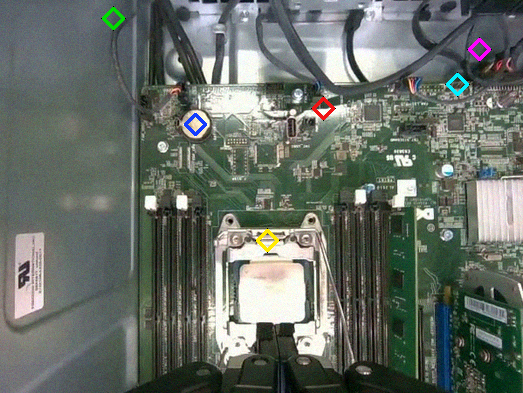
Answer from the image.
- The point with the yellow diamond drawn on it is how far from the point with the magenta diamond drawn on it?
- 208 millimeters
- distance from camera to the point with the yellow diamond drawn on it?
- 231 millimeters
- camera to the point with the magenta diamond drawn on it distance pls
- 255 millimeters
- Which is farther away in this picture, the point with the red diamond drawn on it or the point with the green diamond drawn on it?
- the point with the red diamond drawn on it
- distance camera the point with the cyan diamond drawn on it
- 244 millimeters
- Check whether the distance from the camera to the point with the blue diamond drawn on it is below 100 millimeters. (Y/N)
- N
